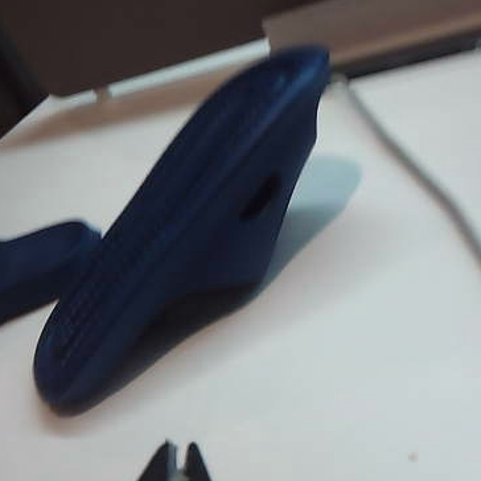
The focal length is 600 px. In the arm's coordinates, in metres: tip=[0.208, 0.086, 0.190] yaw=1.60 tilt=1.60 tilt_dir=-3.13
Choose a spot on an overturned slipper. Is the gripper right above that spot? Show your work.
Overturned slipper: at (183, 234)
Where the gripper would land: below the picture
Offset right in the picture ≈ -0.062 m
Offset up in the picture ≈ 0.230 m
Picture right, in the arm's axes = (cos(yaw), sin(yaw)) = (cos(1.60), sin(1.60)) = (-0.029, 1.000)
Picture up, in the arm's axes = (-sin(yaw), cos(yaw)) = (-1.000, -0.029)
Move = offset right * picture right + offset up * picture up = -0.062 * (-0.029, 1.000) + 0.230 * (-1.000, -0.029) = (-0.228, -0.069) m
Goal = tip + move = (0.208, 0.086) + (-0.228, -0.069) = (-0.020, 0.017) m
Length of the move = sqrt((-0.228)^2 + (-0.069)^2) = 0.238 m
Lined up (within 0.02 m)? 0.238 >= 0.02, so no
